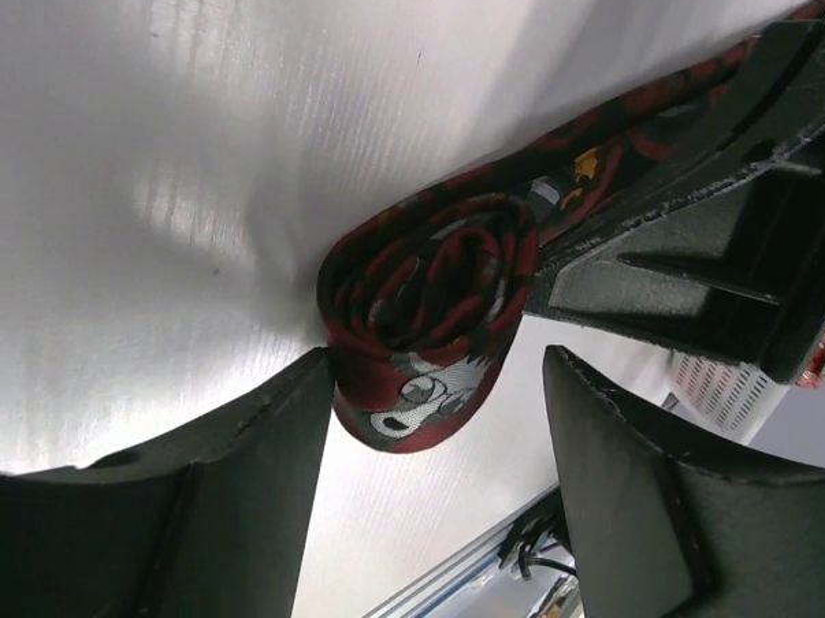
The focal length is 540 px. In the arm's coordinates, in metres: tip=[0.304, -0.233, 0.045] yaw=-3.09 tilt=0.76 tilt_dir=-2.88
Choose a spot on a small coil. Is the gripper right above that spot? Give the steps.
Small coil: pixel (417, 304)
Spot straight below the gripper: (431, 351)
Gap right in the image ≈ 0.003 m
Gap up in the image ≈ 0.011 m
Image right, in the arm's axes = (cos(yaw), sin(yaw)) = (cos(-3.09), sin(-3.09)) = (-0.999, -0.052)
Image up, in the arm's axes = (-sin(yaw), cos(yaw)) = (0.052, -0.999)
Move = gap right · image right + gap up · image up = 0.003 · (-0.999, -0.052) + 0.011 · (0.052, -0.999) = (-0.002, -0.011) m
Target = tip + move = (0.304, -0.233) + (-0.002, -0.011) = (0.302, -0.244) m
Length of the move = √((-0.002)² + (-0.011)²) = 0.011 m
Lined up (within 0.02 m)? 0.011 < 0.02, so yes
